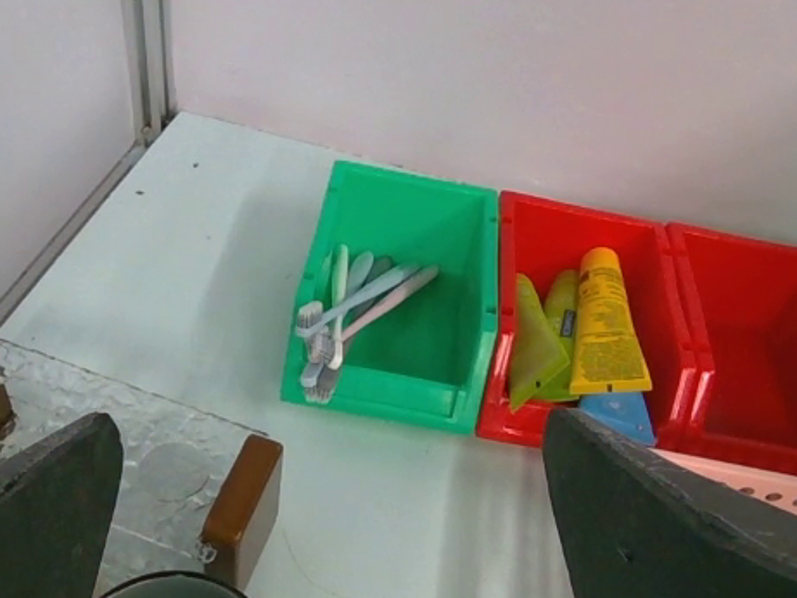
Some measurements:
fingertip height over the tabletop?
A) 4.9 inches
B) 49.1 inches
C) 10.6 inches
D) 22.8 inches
C
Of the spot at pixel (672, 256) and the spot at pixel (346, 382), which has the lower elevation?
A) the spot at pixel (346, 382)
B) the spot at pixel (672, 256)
A
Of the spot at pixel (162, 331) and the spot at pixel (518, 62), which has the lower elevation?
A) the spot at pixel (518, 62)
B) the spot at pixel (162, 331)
B
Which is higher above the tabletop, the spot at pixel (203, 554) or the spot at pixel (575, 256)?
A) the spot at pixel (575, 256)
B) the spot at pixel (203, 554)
B
